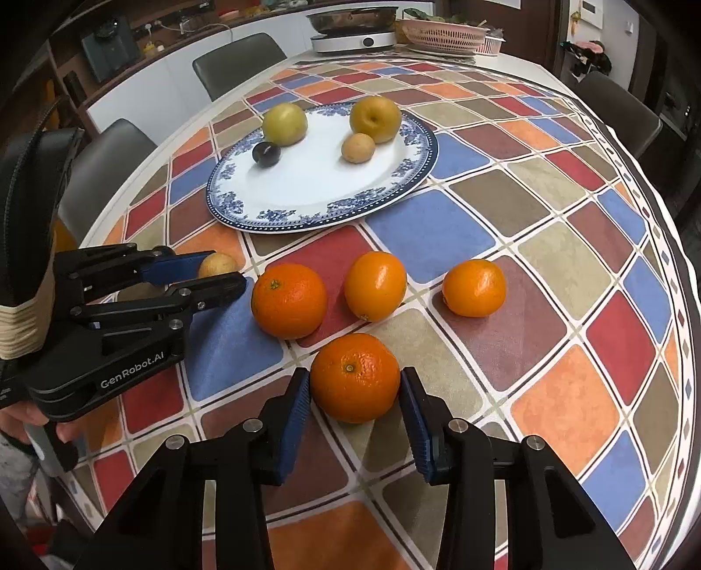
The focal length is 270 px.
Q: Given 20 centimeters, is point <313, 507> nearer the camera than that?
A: yes
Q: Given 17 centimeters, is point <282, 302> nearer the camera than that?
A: yes
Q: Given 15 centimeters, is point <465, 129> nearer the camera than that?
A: no
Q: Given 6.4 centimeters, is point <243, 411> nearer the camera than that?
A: no
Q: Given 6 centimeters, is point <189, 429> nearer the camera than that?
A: no
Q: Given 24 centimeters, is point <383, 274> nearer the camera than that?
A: yes
